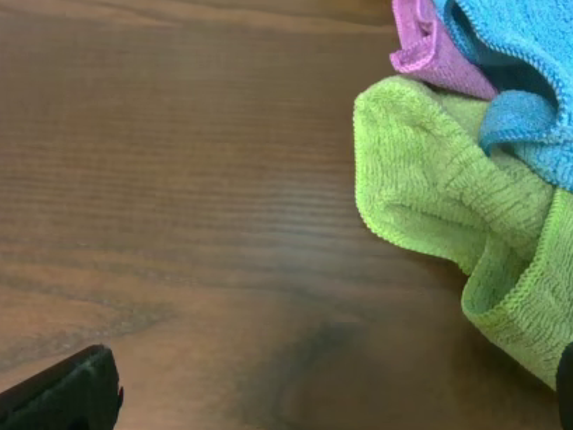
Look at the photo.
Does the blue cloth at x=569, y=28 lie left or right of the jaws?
right

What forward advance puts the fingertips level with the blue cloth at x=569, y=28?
0.133 meters

